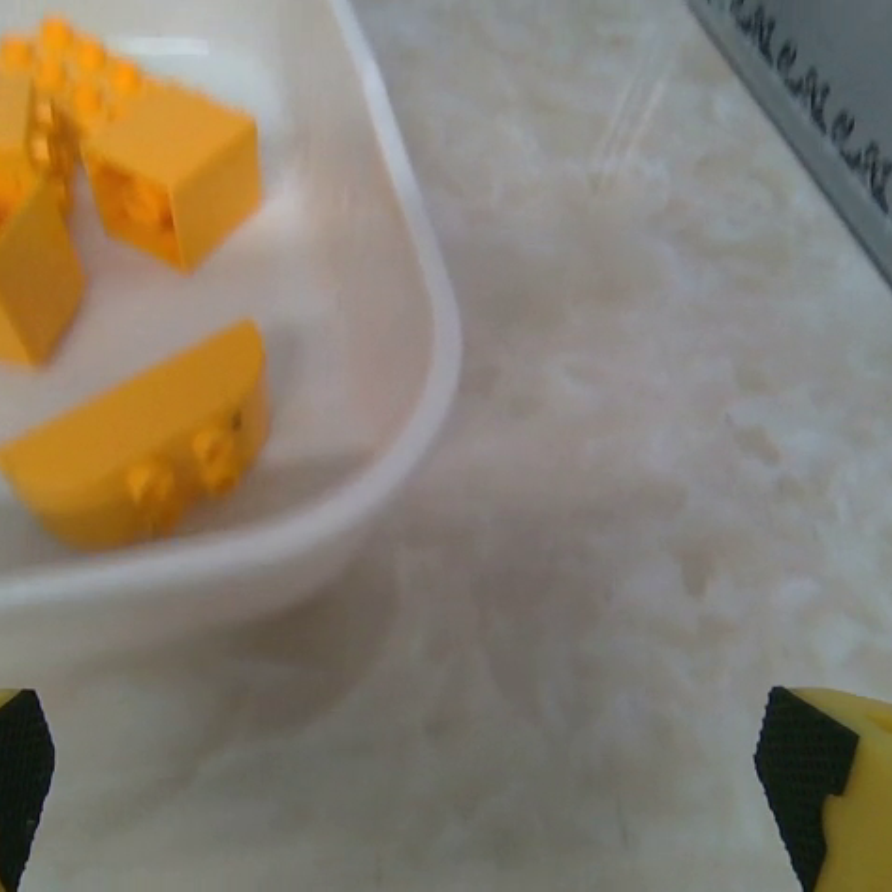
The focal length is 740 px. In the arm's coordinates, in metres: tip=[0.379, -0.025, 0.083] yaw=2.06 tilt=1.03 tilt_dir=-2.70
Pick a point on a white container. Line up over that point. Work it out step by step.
White container: pixel (414, 347)
Where the gripper would land: (377, 805)
Gap right in the image ≈ 0.004 m
Gap up in the image ≈ 0.077 m
Image right, in the arm's axes = (cos(yaw), sin(yaw)) = (cos(2.06), sin(2.06)) = (-0.470, 0.883)
Image up, in the arm's axes = (-sin(yaw), cos(yaw)) = (-0.883, -0.470)
Move = gap right · image right + gap up · image up = 0.004 · (-0.470, 0.883) + 0.077 · (-0.883, -0.470) = (-0.070, -0.033) m
New position = tip + move = (0.379, -0.025) + (-0.070, -0.033) = (0.309, -0.058) m
Length of the move = √((-0.070)² + (-0.033)²) = 0.077 m
Lined up before the move (within 0.02 m)? 0.077 ≥ 0.02, so no
